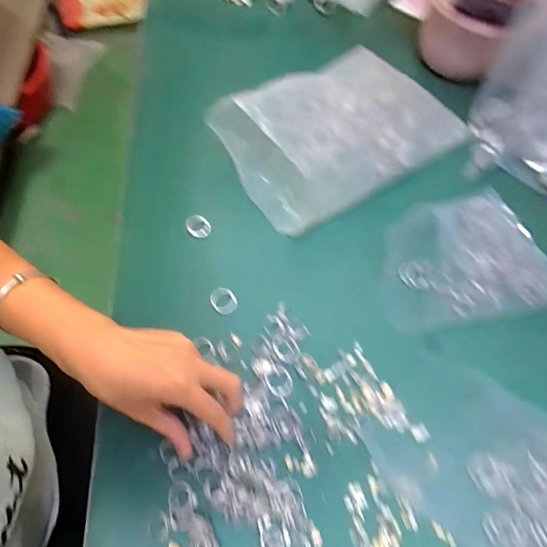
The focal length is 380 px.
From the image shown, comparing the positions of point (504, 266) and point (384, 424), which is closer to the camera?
point (384, 424)

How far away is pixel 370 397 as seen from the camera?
34.3cm

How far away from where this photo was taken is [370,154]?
0.442 meters

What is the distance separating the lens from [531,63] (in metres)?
0.461

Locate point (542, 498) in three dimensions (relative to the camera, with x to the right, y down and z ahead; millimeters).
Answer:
(212, 180, 308)

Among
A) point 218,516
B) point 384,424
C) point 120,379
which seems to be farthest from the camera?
point 384,424

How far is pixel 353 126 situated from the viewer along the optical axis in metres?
0.432

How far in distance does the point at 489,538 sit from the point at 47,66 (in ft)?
6.108

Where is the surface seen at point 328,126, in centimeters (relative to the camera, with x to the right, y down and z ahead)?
(5.4, -14.9, 40.2)

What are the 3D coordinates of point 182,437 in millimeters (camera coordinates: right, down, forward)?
(-72, 129, 283)

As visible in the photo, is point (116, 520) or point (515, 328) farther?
point (515, 328)

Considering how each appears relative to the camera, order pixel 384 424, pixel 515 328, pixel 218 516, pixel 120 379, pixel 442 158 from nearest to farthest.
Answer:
pixel 120 379 → pixel 218 516 → pixel 384 424 → pixel 515 328 → pixel 442 158

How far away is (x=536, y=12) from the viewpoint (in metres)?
0.421

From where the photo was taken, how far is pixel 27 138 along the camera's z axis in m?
1.293

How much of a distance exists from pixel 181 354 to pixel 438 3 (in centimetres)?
47.9

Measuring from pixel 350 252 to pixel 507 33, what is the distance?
29.0 centimetres

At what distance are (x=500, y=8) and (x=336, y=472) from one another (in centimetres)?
49.2

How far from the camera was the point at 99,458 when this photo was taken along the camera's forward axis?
293 millimetres

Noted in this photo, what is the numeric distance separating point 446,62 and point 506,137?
12.5cm

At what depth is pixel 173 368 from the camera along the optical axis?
0.852 ft

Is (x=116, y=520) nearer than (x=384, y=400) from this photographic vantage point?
Yes

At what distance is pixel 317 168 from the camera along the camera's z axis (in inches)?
15.44

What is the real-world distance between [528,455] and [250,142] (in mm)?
395
